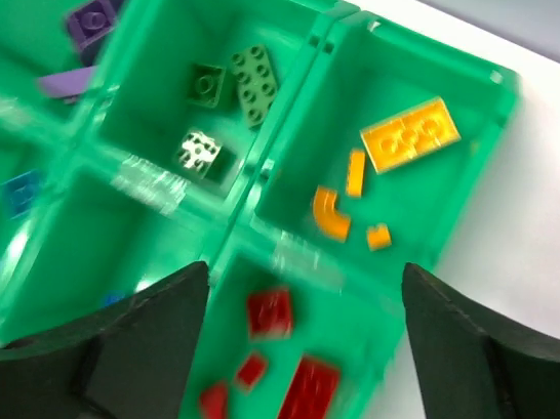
**If the camera were level and pointing due south, would the orange legos at [411, 134] be toward the west or east?**
West

**A curtain drawn sideways across the camera's view hides the orange legos at [411, 134] sooner than the green legos at [253, 76]. Was it drawn from the right or left?**
Right

**If you pan a magnifier upward starting at the photo's bottom edge, which of the red legos at [305, 399] or the green legos at [253, 76] does it pass over first?**
The red legos

